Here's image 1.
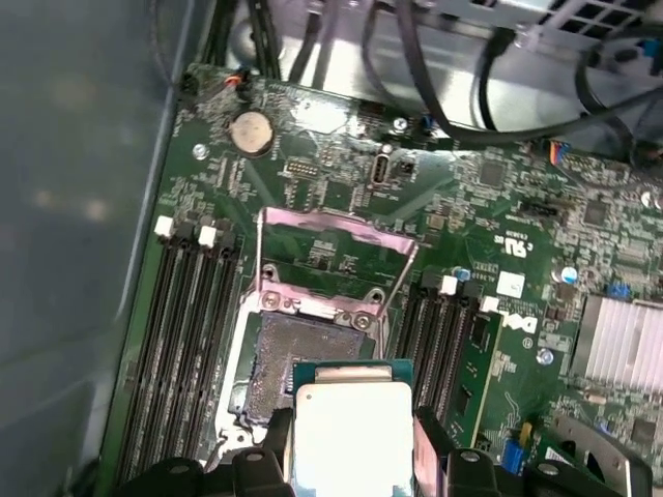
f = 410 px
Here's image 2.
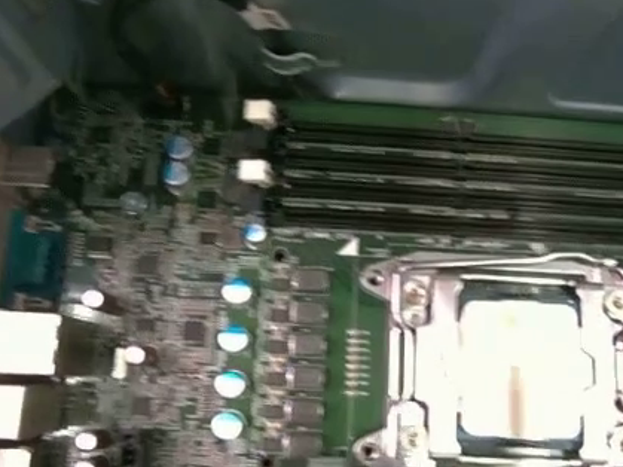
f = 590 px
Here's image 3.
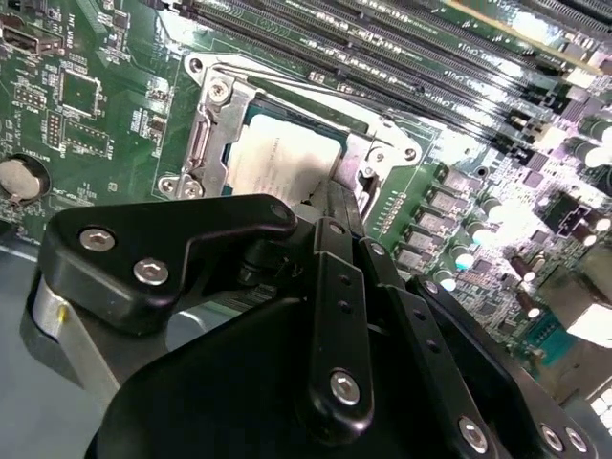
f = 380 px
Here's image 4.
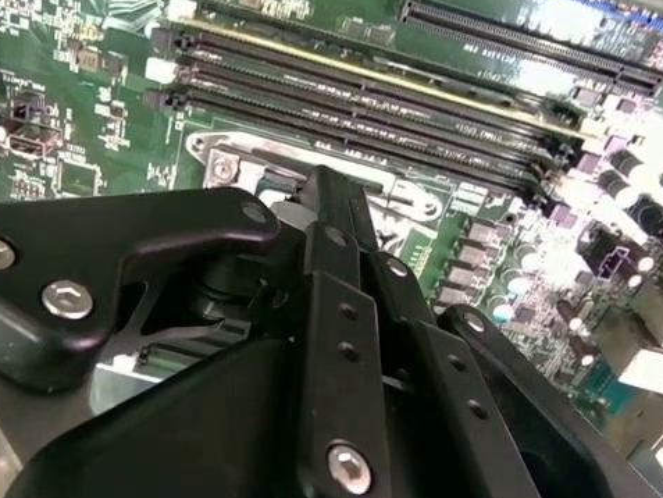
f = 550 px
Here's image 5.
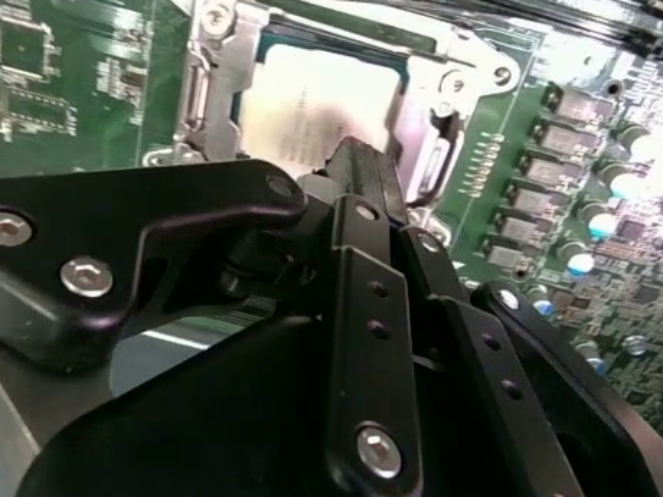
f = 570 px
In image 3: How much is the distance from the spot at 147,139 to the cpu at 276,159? approximately 6.0 centimeters
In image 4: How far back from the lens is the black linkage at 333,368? approximately 8.0 centimeters
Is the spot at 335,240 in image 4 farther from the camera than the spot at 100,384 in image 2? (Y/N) N
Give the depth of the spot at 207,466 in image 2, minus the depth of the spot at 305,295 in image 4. 8.7 centimeters
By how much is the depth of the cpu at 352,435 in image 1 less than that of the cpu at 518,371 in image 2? 3.6 centimeters
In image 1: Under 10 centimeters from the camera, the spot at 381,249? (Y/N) N
